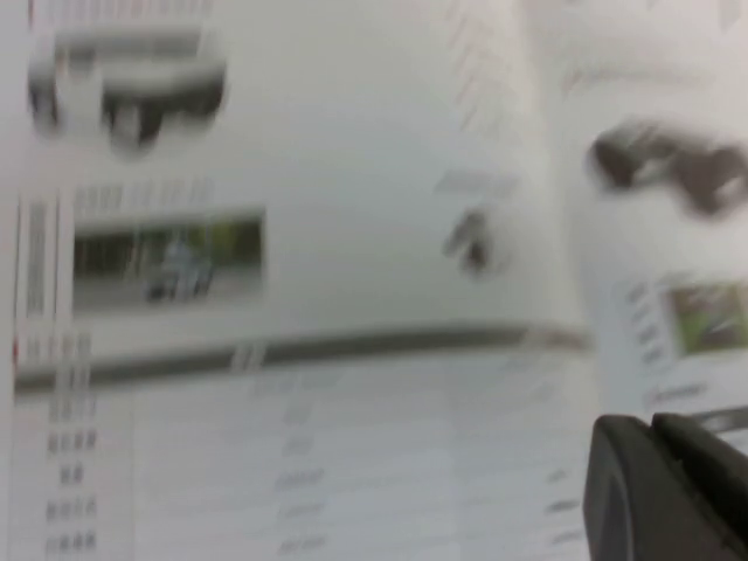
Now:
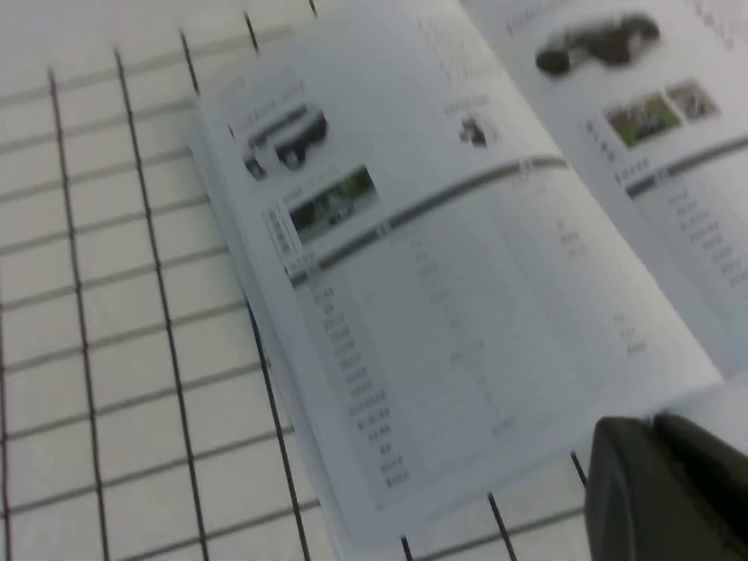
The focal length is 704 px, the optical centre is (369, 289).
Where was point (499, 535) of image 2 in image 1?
out of view
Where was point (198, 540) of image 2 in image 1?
out of view
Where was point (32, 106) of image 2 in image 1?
out of view
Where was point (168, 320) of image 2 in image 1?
out of view
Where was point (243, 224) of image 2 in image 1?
out of view
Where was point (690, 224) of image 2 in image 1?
hidden
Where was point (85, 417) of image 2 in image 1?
out of view
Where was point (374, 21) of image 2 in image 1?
out of view
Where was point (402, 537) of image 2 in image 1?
out of view
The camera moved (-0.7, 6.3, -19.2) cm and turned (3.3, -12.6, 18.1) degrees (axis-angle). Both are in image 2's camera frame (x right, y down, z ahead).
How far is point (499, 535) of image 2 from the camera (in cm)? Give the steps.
In image 1: out of view, so can't triangulate
Depth by eye: about 34.7 cm
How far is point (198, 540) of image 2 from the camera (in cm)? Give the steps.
In image 1: out of view, so can't triangulate
Depth by eye: about 35.9 cm
